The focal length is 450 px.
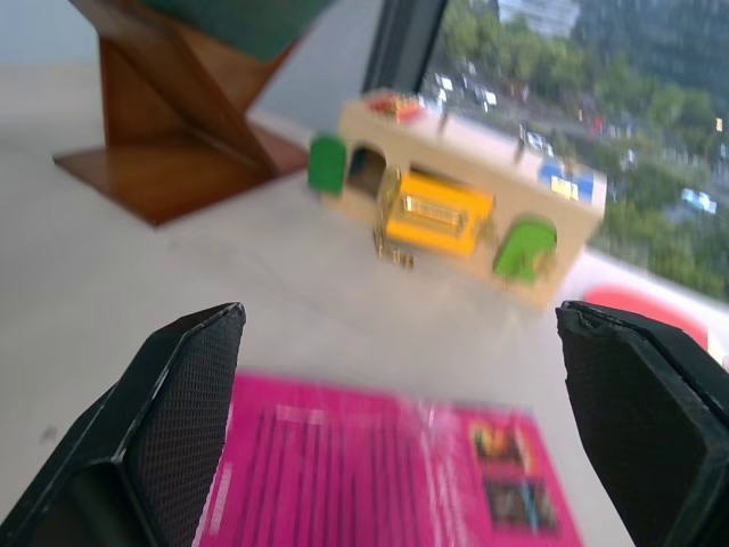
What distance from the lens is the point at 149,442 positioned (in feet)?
0.202

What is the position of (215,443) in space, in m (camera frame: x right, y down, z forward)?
(-0.027, 0.032, 0.084)

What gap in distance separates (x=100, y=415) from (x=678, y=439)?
0.081 meters

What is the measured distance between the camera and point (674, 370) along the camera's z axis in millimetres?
67

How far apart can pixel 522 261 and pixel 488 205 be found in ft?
0.222

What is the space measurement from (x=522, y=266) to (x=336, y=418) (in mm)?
271

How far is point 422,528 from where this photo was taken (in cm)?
24.4

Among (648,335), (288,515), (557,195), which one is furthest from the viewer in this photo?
(557,195)

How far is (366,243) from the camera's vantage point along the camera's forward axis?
50.5 centimetres

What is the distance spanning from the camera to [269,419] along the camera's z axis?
27.5cm

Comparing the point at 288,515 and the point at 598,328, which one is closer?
the point at 598,328

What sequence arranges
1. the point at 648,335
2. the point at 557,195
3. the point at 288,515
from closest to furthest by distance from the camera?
the point at 648,335, the point at 288,515, the point at 557,195

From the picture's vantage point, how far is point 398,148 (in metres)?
0.468

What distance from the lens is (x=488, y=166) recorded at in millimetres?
437

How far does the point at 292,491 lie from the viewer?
0.801ft

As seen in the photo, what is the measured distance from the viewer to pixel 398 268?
1.581 feet

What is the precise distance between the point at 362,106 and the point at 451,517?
395 mm

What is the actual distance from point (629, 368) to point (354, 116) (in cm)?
44.2

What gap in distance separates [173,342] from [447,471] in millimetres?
244

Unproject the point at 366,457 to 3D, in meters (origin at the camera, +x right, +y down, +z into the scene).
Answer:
(0.004, 0.111, 0.271)

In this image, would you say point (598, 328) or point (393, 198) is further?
point (393, 198)

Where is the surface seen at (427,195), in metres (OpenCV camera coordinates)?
(0.068, -0.080, 0.457)
